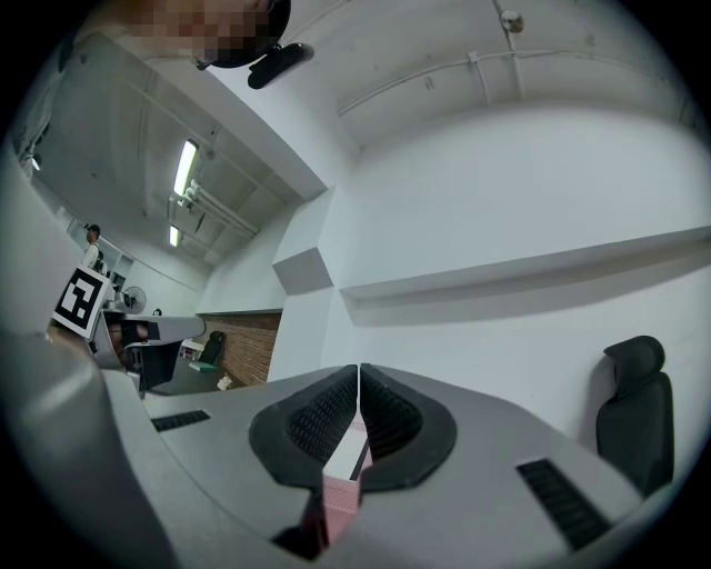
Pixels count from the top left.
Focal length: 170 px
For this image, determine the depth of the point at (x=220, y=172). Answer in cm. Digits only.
190.1
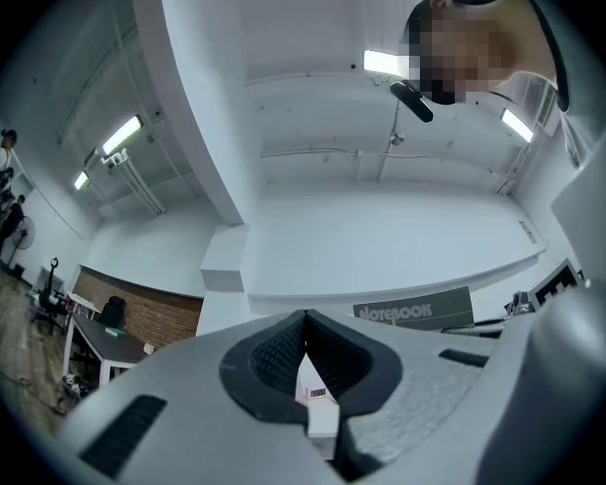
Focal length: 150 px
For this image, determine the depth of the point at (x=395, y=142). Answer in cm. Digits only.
136.3
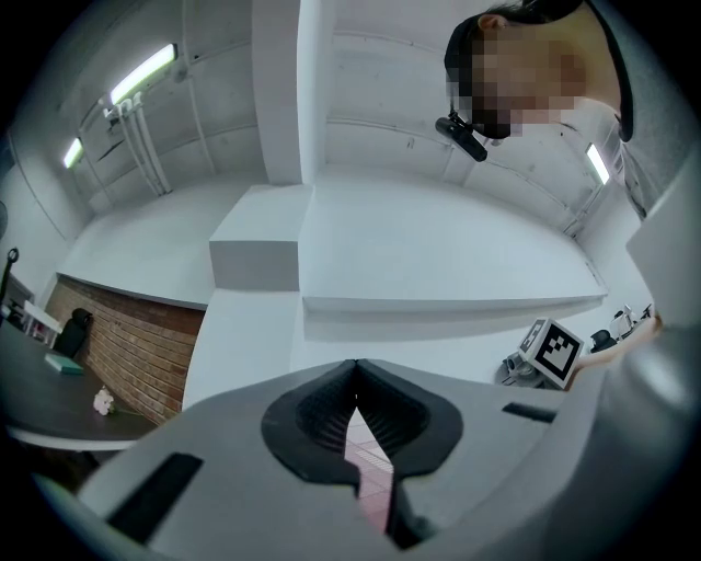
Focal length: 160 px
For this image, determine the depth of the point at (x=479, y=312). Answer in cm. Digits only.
87.0
